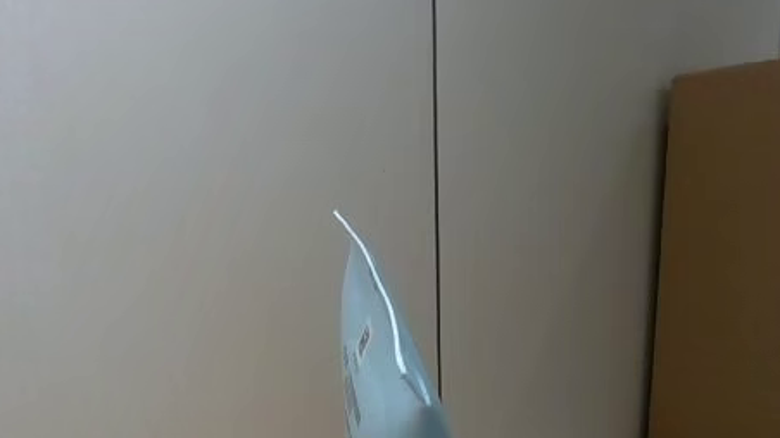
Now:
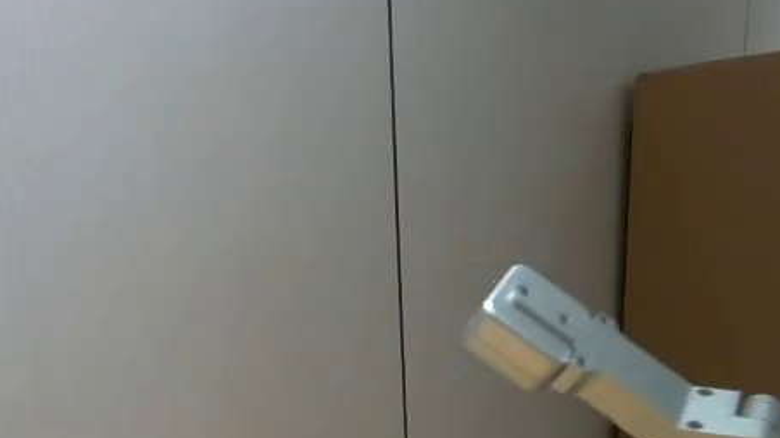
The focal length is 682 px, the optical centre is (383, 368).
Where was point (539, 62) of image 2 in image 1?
[577, 62]
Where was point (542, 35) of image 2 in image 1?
[580, 35]
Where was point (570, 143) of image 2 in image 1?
[605, 145]
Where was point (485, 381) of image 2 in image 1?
[518, 383]
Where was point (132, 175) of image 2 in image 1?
[179, 167]
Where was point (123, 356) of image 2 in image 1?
[167, 349]
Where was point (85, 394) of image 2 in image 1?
[129, 386]
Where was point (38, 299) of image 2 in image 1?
[86, 290]
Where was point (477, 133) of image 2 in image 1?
[515, 133]
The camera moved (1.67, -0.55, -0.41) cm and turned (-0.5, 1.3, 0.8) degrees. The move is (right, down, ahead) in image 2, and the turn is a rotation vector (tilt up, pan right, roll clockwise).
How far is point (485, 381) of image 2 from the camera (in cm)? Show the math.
In image 1: (518, 383)
Lens distortion: small
With the camera's turn undone = (518, 383) rotated by (0.5, -1.3, -0.8) degrees = (502, 375)
Parallax in x = 502 − 485 = 17 px
Pixels from centre = 502 − 383 = 119 px
Depth = (focal length × move right − pixels from centre × move ahead) ÷ parallax = (682 × 1.67 − 119 × (-0.41)) ÷ 17 = (1138.94 − (-48.79)) ÷ 17 = 1187.73 ÷ 17 = 69.9 cm
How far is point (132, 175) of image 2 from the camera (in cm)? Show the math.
In image 1: (179, 167)
Lens distortion: small
With the camera's turn undone = (179, 167) rotated by (0.5, -1.3, -0.8) degrees = (159, 162)
Parallax in x = 159 − 132 = 27 px
Pixels from centre = 159 − 383 = -224 px
Depth = (focal length × move right − pixels from centre × move ahead) ÷ parallax = (682 × 1.67 − (-224) × (-0.41)) ÷ 27 = (1138.94 − 91.84) ÷ 27 = 1047.1 ÷ 27 = 38.8 cm
